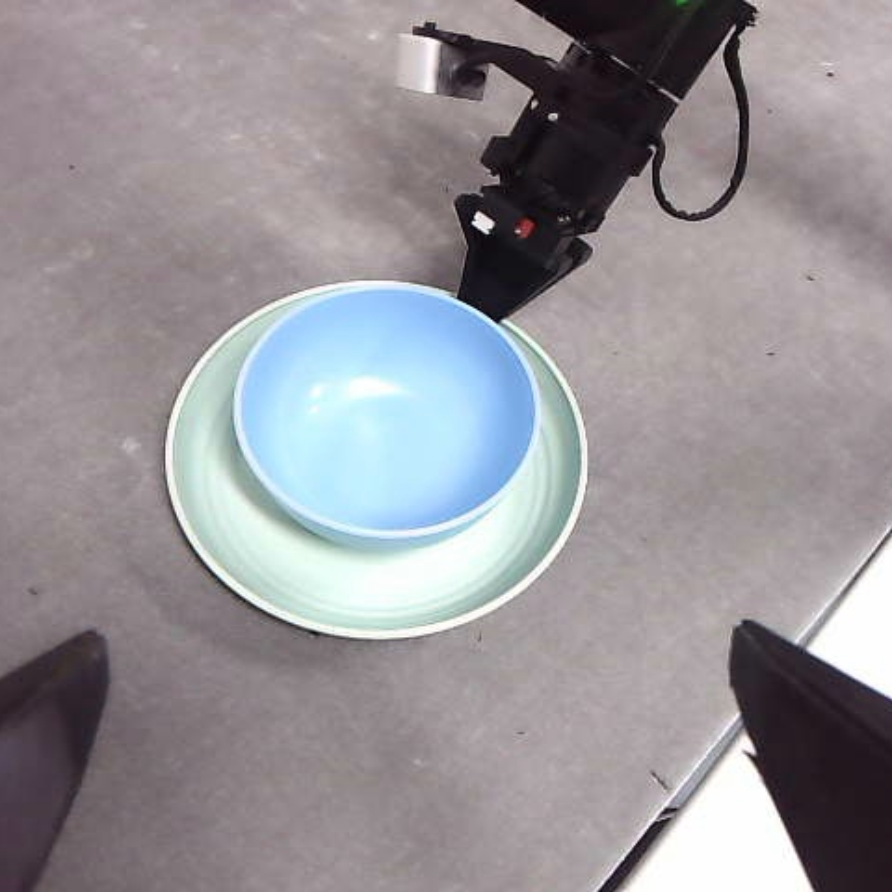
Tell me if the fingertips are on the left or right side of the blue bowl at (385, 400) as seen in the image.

right

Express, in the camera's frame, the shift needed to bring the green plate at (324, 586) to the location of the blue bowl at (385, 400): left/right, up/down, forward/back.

2.5 cm to the right, 8.7 cm up and 5.9 cm forward

